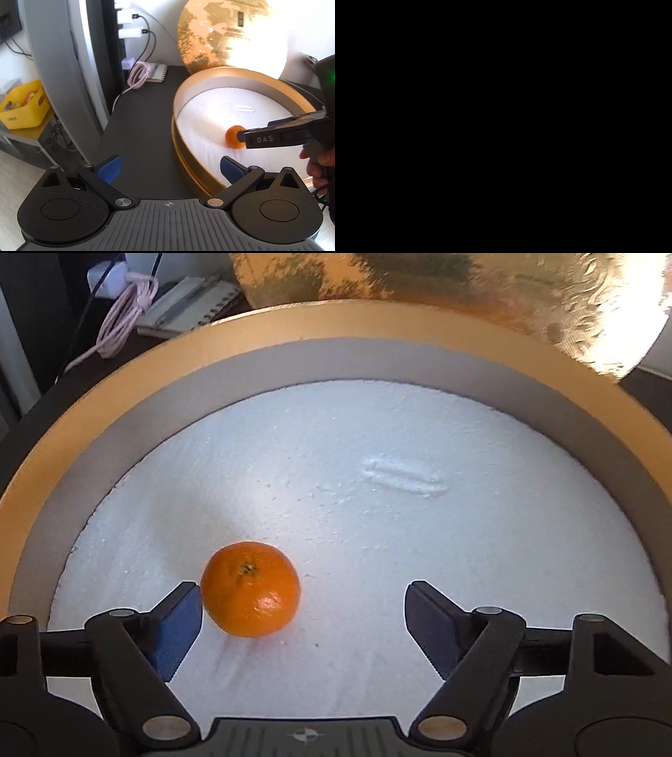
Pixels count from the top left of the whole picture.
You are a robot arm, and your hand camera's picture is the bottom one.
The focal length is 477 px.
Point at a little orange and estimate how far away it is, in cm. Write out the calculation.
Location: (251, 589)
Edges: (251, 541), (251, 638)
Apparent span = 638 - 541 = 97 px
Physical span ≈ 4.4 cm
Depth = focal length * physical span / apparent span = 477 * 4.4 / 97 = 21.6 cm
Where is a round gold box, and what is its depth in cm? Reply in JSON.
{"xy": [4, 533], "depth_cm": 18.9}
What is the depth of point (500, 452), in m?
0.301
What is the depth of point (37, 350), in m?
0.449
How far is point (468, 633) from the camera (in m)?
0.093
